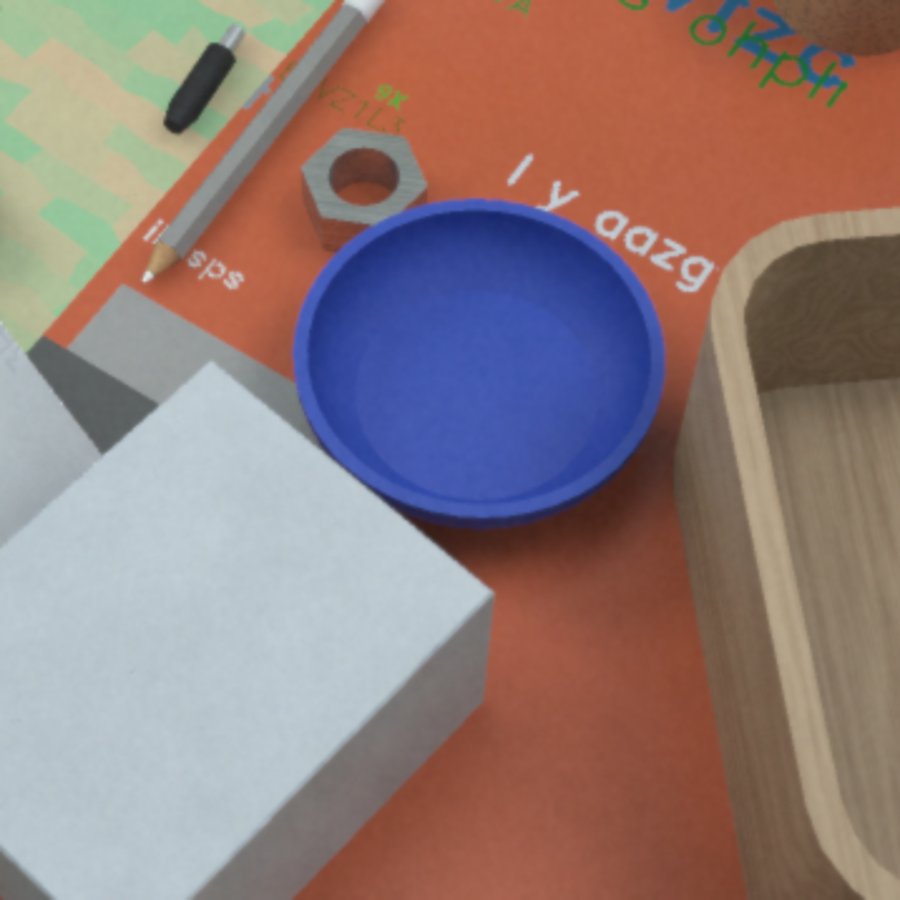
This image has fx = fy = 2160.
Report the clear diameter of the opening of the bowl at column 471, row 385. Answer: 9.2 centimeters
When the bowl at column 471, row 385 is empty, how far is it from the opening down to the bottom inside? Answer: 2.2 centimeters
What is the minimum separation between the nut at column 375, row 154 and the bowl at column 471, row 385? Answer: 0.6 centimeters
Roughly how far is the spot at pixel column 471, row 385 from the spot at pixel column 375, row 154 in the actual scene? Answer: 7.8 centimeters
